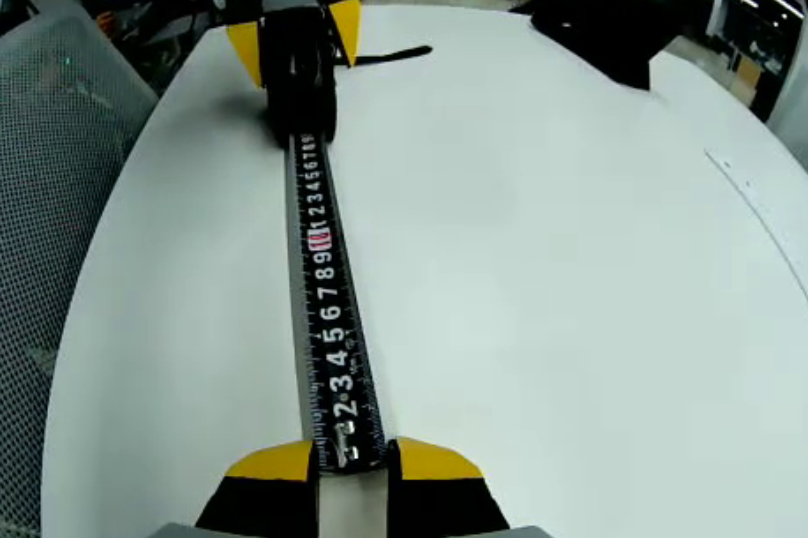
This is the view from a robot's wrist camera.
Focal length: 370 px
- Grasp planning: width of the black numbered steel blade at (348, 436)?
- ~0.9 inches
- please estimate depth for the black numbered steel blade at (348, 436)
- ~4.5 inches
